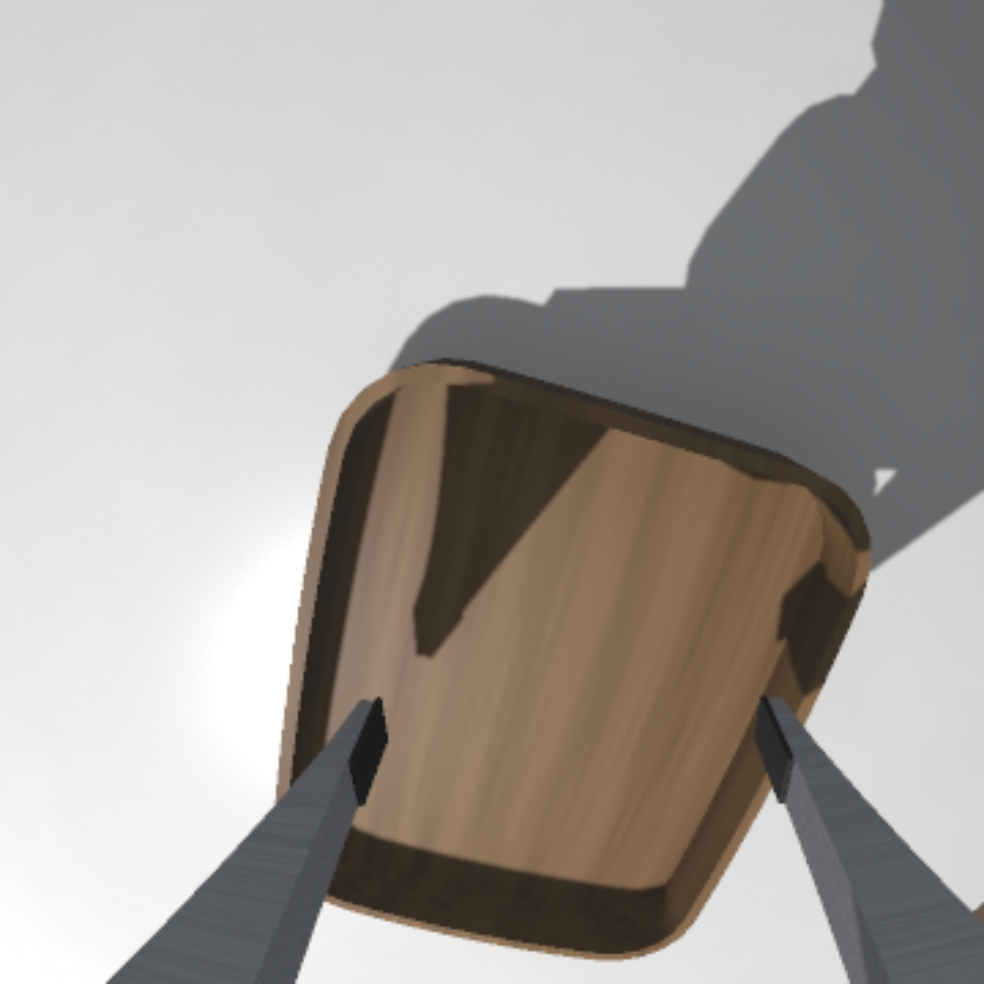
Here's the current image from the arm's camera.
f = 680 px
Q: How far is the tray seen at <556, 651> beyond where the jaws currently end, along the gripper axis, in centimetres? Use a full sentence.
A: Along the gripper's pointing direction, the tray seen at <556, 651> lies ahead of the fingertips by 2.0cm.
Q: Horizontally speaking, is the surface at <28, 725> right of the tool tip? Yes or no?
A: No.
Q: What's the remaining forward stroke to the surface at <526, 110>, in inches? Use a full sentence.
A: Only counting the approach direction, the surface at <526, 110> is forward of the fingertip plane by 1.1in.
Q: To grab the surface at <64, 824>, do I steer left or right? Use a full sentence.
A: With respect to the fingers, the surface at <64, 824> is located on the left.
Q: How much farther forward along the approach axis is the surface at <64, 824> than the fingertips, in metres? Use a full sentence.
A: The remaining forward travel before the fingers are even with the surface at <64, 824> is 0.013m.
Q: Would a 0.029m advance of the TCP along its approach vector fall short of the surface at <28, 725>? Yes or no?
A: No.
